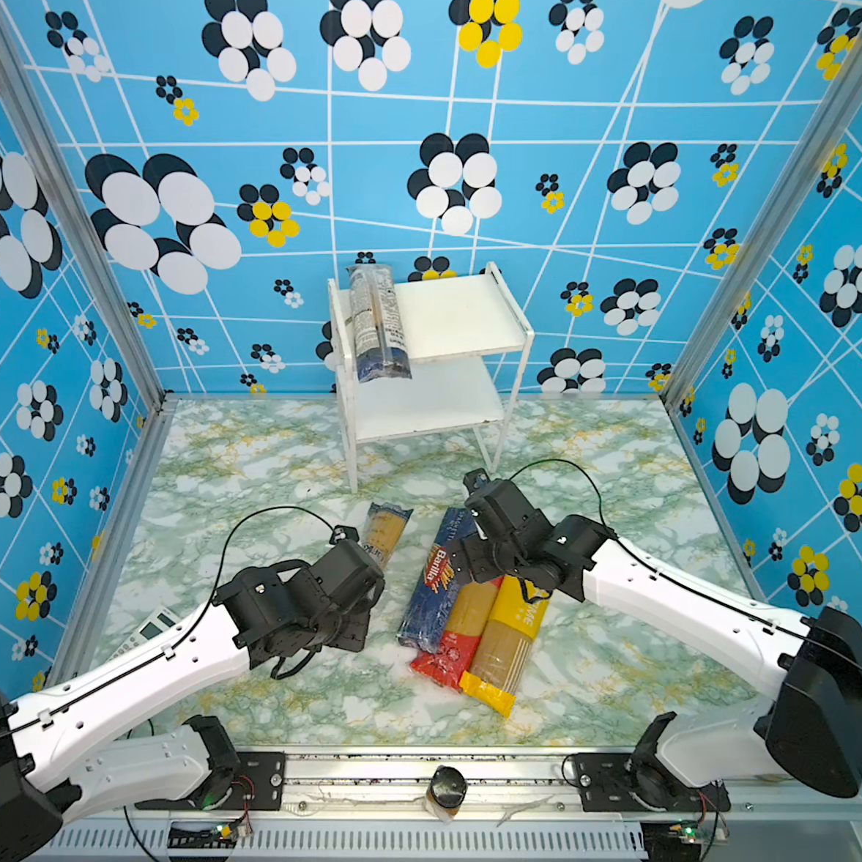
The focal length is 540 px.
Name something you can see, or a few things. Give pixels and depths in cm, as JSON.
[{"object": "black round knob", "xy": [446, 786], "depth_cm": 65.8}]
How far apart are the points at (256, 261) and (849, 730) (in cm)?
101.5
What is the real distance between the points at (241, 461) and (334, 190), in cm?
55.1
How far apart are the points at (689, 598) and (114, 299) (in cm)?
105.1
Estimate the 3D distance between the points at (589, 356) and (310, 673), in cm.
86.3
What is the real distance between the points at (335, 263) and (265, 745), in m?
0.822
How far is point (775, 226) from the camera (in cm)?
91.1
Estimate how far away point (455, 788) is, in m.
0.655
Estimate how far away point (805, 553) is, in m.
0.884
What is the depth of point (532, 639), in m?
0.861
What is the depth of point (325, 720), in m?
0.808
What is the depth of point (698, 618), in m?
0.478
